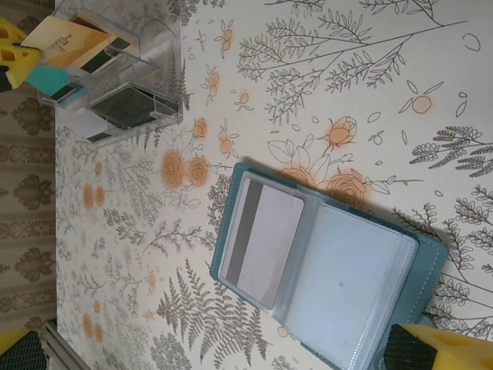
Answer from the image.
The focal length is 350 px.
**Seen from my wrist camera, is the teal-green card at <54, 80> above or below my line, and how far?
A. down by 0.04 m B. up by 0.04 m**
B

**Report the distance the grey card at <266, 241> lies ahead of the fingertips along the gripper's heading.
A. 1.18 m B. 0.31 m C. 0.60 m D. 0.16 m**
D

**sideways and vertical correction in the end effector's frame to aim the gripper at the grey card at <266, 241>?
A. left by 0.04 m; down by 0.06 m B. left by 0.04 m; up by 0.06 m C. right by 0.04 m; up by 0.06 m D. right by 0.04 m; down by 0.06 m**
D

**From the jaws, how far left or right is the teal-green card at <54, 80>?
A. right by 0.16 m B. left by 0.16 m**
B

